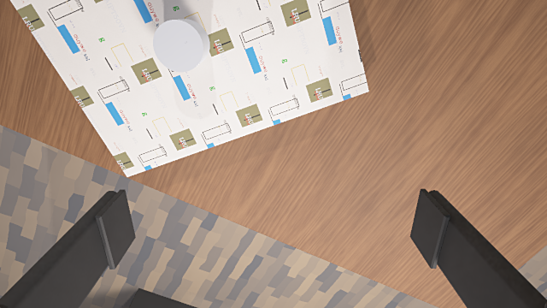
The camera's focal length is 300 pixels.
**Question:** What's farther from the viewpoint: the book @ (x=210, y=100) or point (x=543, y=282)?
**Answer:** point (x=543, y=282)

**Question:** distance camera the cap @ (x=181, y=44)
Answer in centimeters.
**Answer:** 21.0 cm

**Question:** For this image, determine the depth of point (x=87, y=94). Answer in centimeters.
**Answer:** 25.2 cm

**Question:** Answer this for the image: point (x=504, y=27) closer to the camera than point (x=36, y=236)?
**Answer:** yes

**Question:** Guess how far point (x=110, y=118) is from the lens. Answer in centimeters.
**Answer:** 26.1 cm

